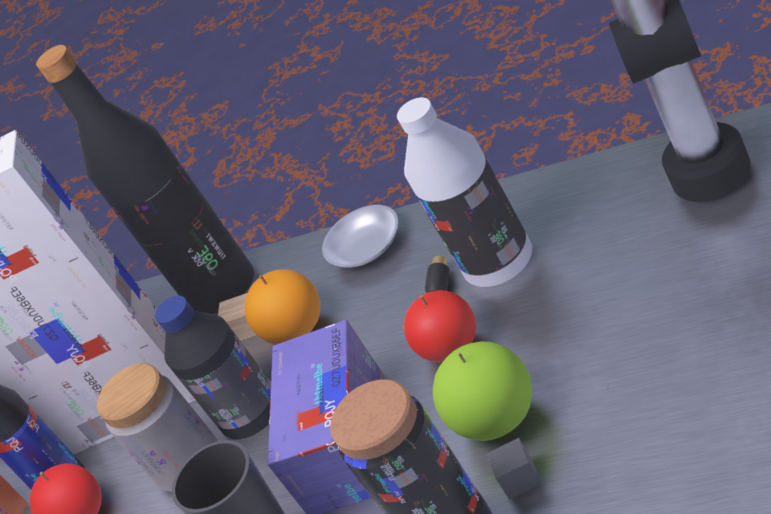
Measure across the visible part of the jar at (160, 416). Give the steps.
Actual size ≈ 6.5 cm
Opposite edges: (124, 448), (183, 397)
Apparent size = sqrt((183 - 124)^2 + (448 - 397)^2) = 78 px
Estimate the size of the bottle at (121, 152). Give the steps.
Actual size ≈ 29.8 cm
Opposite edges: (48, 50), (227, 300)
Apparent size = sqrt((227 - 48)^2 + (300 - 50)^2) = 307 px
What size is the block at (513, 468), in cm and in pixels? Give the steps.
Actual size ≈ 3.8 cm
Opposite edges: (502, 445), (525, 491)
Apparent size = sqrt((525 - 502)^2 + (491 - 445)^2) = 51 px
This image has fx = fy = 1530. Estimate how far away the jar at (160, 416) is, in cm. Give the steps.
Distance = focal length * actual size / apparent size = 1530 * 6.5 / 78 = 127.5 cm
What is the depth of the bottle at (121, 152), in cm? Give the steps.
Distance = focal length * actual size / apparent size = 1530 * 29.8 / 307 = 148.5 cm
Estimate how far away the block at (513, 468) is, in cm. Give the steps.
Distance = focal length * actual size / apparent size = 1530 * 3.8 / 51 = 114.0 cm
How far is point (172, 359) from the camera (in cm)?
129.2
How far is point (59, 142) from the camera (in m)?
3.749
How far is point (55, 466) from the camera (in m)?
1.346
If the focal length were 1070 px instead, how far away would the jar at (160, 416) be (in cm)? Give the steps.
Distance = focal length * actual size / apparent size = 1070 * 6.5 / 78 = 89.2 cm
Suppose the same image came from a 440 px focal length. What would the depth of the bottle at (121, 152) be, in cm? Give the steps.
Distance = focal length * actual size / apparent size = 440 * 29.8 / 307 = 42.7 cm
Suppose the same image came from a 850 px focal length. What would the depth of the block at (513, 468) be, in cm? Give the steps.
Distance = focal length * actual size / apparent size = 850 * 3.8 / 51 = 63.3 cm
